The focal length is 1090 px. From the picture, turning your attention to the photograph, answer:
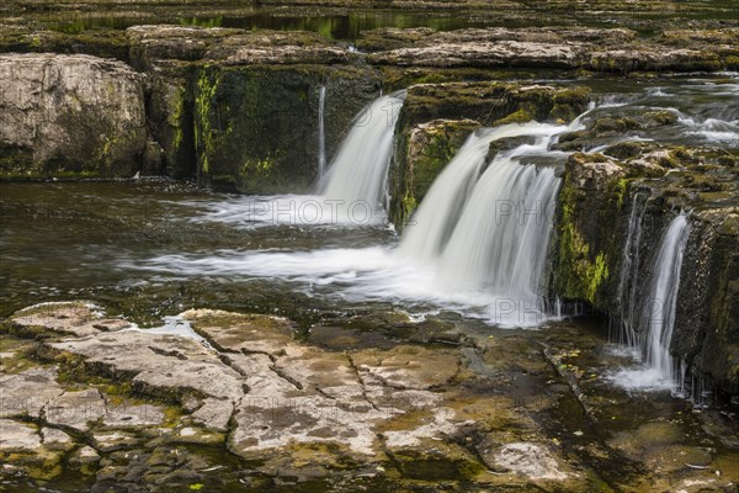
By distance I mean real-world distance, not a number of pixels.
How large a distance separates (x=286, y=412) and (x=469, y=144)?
6.59 m

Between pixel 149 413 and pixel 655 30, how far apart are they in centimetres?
1789

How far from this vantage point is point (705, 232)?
363 inches

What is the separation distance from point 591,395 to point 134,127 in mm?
12442

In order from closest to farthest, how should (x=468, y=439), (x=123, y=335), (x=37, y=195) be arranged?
(x=468, y=439) → (x=123, y=335) → (x=37, y=195)

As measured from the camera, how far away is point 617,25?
25.6m

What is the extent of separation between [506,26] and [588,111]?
11577 mm

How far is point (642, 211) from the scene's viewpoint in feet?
33.9

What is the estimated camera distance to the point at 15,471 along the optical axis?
7.79 m

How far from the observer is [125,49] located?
68.0 feet

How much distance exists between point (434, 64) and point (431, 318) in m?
8.10

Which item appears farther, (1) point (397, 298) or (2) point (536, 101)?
(2) point (536, 101)

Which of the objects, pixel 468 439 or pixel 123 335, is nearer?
pixel 468 439

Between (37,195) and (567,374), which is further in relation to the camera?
(37,195)

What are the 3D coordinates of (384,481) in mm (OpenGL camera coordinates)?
(108, -1648, -7676)

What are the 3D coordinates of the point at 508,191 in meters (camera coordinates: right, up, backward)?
(1.60, 0.63, -12.63)

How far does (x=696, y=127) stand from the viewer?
13.7 metres

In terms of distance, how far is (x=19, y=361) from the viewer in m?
9.91

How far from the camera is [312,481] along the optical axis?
766 centimetres

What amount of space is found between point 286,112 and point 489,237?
650cm

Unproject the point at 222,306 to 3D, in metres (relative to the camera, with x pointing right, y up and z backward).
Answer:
(-1.61, -0.65, -11.92)

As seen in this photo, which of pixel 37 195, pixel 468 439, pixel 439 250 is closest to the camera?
pixel 468 439

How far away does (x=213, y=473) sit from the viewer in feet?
25.5
